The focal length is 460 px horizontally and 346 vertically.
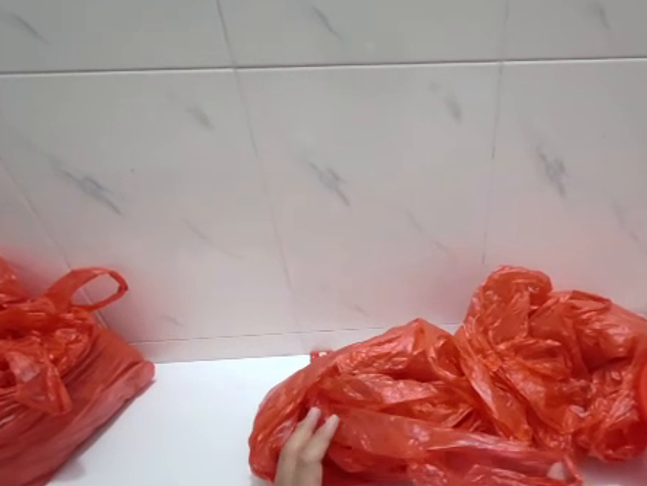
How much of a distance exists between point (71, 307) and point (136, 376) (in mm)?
136

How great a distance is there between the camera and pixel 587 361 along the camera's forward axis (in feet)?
1.379

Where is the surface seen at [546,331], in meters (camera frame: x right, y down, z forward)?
(0.236, 0.121, 0.444)

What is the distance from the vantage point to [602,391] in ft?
1.277

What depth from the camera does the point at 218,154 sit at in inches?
21.24

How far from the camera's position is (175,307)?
657 millimetres

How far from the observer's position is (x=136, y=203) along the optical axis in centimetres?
57.6

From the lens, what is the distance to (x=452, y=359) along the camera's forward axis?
0.408 meters

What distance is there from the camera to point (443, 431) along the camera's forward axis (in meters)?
0.297

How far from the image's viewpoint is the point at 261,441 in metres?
0.392

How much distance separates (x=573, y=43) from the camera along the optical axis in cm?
46.0

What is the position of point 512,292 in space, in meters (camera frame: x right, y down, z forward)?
(0.199, 0.066, 0.456)

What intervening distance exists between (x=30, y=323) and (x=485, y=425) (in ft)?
1.569

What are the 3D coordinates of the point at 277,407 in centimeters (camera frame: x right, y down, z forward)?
(-4.5, 20.6, 41.7)
